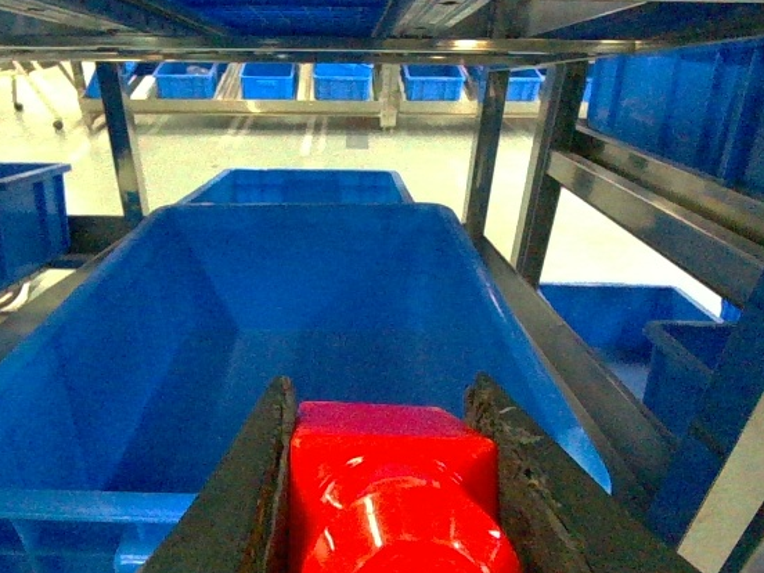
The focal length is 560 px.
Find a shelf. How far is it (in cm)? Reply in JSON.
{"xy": [544, 175], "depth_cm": 97.0}
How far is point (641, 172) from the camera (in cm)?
74.9
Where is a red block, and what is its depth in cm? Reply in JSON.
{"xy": [392, 500], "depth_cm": 7.0}
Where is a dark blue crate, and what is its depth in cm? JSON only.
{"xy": [295, 327], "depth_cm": 68.9}
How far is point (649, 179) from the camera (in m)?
0.727
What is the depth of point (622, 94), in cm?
92.6
